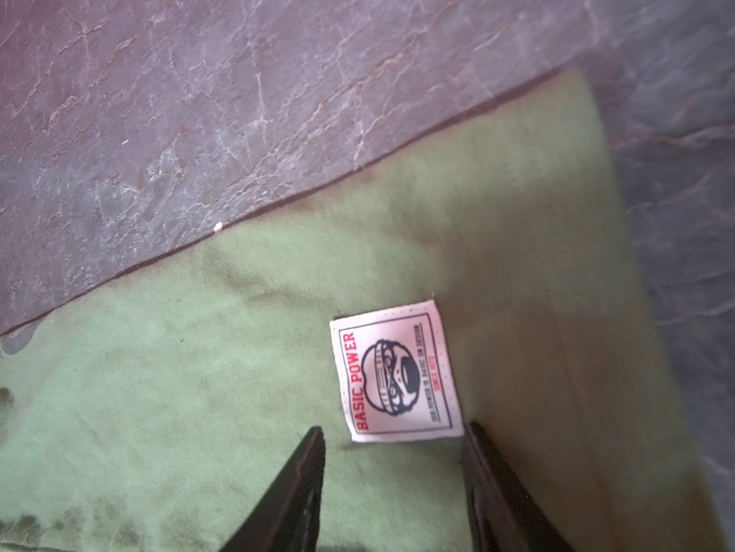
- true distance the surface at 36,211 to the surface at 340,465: 285 mm
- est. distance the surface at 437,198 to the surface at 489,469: 75 mm
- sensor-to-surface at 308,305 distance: 126 mm
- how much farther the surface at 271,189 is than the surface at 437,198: 35 mm
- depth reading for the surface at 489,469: 74 mm
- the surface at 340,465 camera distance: 118 mm
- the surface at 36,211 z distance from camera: 244 mm
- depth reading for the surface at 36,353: 232 mm
